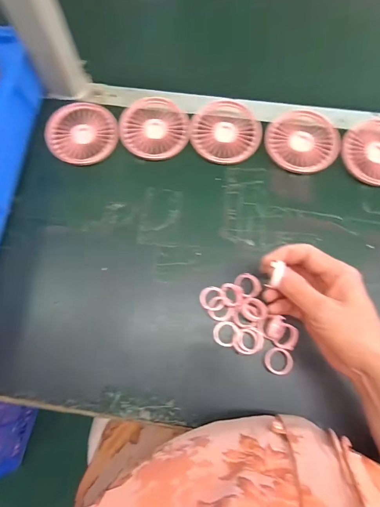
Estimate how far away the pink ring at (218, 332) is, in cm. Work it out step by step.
Opposite edges: (225, 321), (225, 347)
Physical size ~ 2.9 cm
Size in the image = 347 - 321 = 26 px
Focal length ~ 310 px
Depth = focal length * physical size / size in the image = 310 * 2.9 / 26 = 34.6 cm
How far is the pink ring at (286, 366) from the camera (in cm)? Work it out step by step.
Opposite edges: (263, 361), (293, 361)
Physical size ~ 3.2 cm
Size in the image = 293 - 263 = 30 px
Depth = focal length * physical size / size in the image = 310 * 3.2 / 30 = 33.1 cm
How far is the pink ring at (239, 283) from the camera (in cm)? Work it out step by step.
Opposite edges: (239, 275), (259, 295)
Physical size ~ 3.4 cm
Size in the image = sqrt((259 - 239)**2 + (295 - 275)**2) = 28 px
Depth = focal length * physical size / size in the image = 310 * 3.4 / 28 = 37.6 cm
